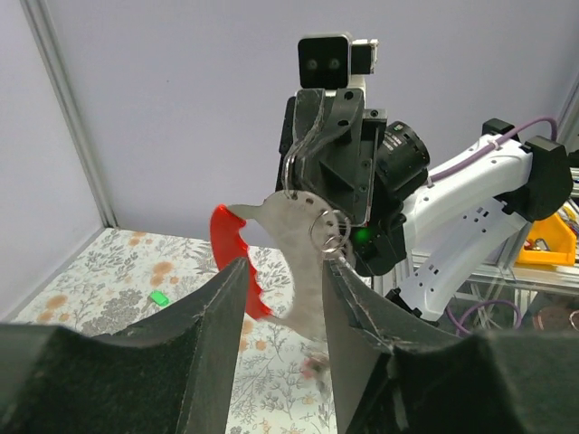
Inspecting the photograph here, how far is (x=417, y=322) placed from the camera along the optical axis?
82 millimetres

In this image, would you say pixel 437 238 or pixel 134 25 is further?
pixel 437 238

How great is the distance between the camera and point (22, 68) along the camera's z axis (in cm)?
69.6

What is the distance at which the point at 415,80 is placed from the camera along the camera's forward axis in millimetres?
647

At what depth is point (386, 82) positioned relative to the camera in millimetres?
659

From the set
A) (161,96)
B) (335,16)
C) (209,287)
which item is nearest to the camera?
(209,287)

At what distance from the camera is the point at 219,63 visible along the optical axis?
698 millimetres

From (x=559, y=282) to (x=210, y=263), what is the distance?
792 millimetres

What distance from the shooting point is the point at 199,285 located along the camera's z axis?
2.541ft

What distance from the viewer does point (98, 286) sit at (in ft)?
2.526

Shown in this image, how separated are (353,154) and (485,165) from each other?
22.3 cm

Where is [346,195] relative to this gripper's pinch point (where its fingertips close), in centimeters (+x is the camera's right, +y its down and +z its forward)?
(4.1, -3.6, 8.9)

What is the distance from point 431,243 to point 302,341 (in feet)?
1.306

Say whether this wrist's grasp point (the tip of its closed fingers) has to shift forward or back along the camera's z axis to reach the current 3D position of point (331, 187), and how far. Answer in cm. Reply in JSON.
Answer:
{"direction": "forward", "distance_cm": 8.1}

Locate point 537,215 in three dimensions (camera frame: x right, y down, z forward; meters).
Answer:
(0.312, -0.008, 0.442)

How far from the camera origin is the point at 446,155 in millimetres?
716

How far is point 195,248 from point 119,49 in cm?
46.7

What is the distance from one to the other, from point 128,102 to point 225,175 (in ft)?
0.878

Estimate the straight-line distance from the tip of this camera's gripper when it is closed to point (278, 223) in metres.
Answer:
0.033

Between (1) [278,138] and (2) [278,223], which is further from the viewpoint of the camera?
(1) [278,138]

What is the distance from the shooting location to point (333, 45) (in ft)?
0.891

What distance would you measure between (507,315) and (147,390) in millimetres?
814

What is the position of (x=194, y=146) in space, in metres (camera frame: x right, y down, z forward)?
(-0.224, -0.176, 0.816)

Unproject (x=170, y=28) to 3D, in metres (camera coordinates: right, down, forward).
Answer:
(-0.236, -0.376, 0.678)

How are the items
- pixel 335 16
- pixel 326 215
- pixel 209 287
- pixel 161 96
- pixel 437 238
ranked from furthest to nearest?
pixel 437 238 → pixel 161 96 → pixel 335 16 → pixel 326 215 → pixel 209 287

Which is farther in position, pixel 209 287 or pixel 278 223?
pixel 278 223

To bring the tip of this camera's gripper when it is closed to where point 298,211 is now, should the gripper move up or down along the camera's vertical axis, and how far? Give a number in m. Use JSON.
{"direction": "up", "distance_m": 0.024}
